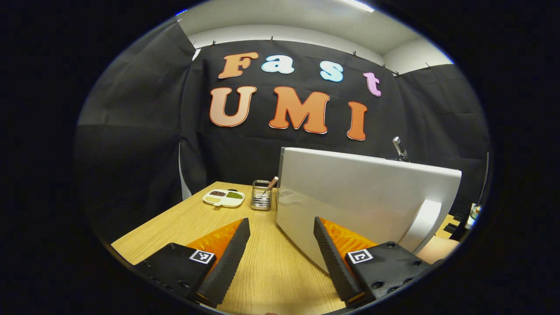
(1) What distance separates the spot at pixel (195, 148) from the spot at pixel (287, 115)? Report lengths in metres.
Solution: Around 0.663 metres.
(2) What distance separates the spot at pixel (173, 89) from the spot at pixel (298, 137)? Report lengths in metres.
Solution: Around 0.941 metres.
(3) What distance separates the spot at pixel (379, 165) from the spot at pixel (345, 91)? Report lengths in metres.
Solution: Around 0.994 metres.
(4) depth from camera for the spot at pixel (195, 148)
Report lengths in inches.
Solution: I'd estimate 32.6 inches.
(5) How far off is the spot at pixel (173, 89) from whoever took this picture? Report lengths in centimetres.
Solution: It's about 62.2 centimetres away.
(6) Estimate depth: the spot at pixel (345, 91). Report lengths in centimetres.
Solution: That's 84.4 centimetres.
